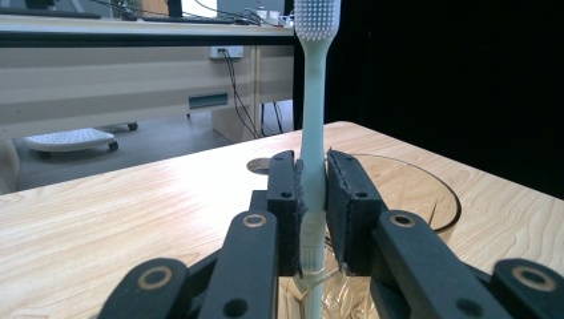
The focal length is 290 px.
Q1. How far away does the spot at (357, 169) sit from the point where this was shot in cm?
A1. 9.3

Q2. Which has the larger distance to the camera, the spot at (12, 182) or the spot at (177, 180)?
A2. spot at (12, 182)

Q3. Report the depth value at the spot at (51, 44). Answer in cm.
A3. 82.9

Q4. What's the depth of the spot at (270, 47) in this frame in cm?
A4. 158.7

